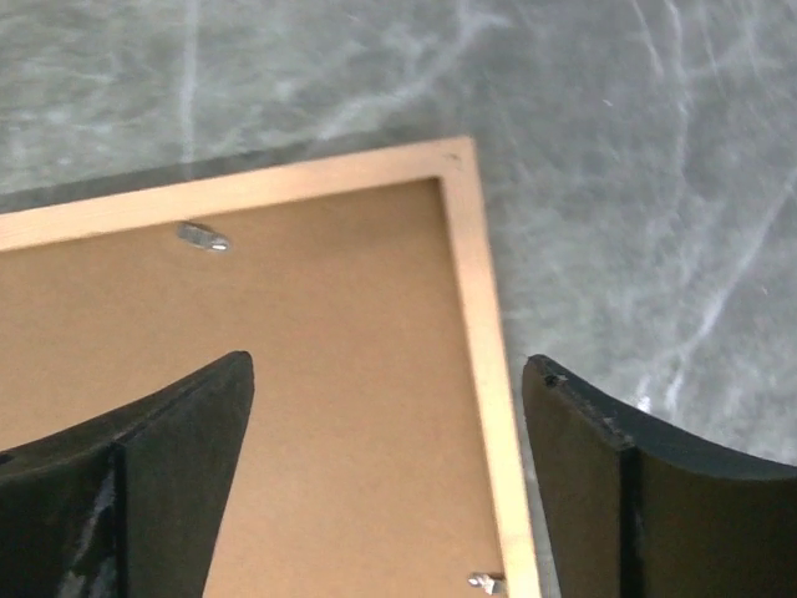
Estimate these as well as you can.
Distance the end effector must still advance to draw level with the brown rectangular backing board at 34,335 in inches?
~2.4 inches
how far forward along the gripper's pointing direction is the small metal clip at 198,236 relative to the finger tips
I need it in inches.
~3.5 inches
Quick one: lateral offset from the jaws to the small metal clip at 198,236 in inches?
left 3.4 inches
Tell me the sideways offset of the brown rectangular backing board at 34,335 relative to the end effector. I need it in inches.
left 6.5 inches
